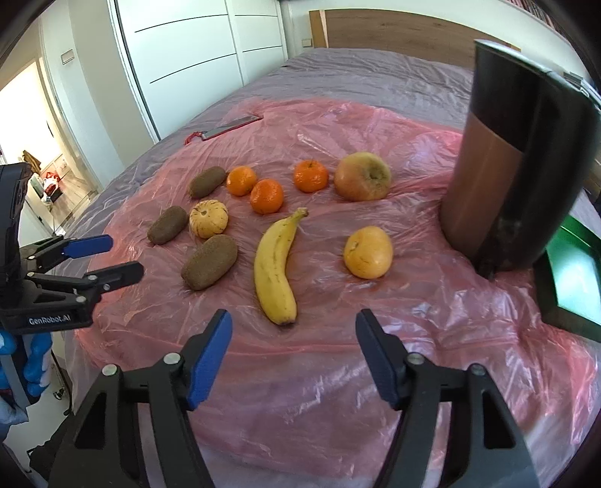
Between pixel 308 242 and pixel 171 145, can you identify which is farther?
pixel 171 145

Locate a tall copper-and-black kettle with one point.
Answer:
(515, 157)

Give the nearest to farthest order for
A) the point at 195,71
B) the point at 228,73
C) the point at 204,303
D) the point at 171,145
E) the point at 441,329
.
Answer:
the point at 441,329 < the point at 204,303 < the point at 171,145 < the point at 195,71 < the point at 228,73

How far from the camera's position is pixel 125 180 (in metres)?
0.458

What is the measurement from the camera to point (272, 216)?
0.283 m

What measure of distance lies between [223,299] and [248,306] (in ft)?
0.095

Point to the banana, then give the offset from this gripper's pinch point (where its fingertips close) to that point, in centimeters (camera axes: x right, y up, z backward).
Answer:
[276, 262], offset (-1.7, 2.6, -9.6)

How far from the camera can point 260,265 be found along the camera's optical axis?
0.224 m

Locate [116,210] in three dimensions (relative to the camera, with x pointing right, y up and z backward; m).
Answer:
(-0.377, 0.090, -0.381)

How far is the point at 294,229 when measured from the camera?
256mm

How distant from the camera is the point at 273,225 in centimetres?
25.2

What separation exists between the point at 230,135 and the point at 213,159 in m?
0.105

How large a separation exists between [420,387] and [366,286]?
0.150 m

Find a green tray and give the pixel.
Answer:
(571, 274)

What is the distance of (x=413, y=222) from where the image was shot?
0.248 meters

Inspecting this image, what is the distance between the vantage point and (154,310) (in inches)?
8.33

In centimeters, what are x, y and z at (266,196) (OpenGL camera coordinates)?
(-3.4, 6.9, -27.9)

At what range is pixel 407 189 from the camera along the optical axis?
0.902 ft

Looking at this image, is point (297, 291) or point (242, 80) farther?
point (242, 80)

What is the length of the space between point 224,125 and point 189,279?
0.496 metres
